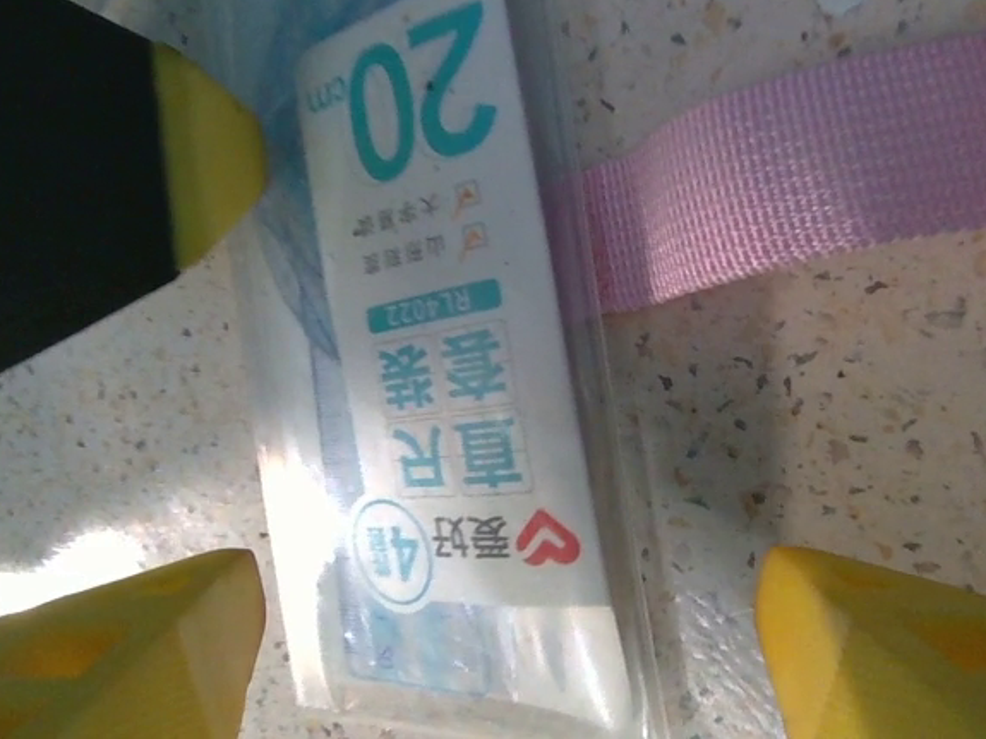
Input: How far forward along the tool axis does the pink strap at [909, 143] sit relative to the gripper's fingertips?
Output: 30 mm
Input: how do i move the hand so it points straight at the pink strap, left/right and up/down
Output: 57 mm to the right, 55 mm up
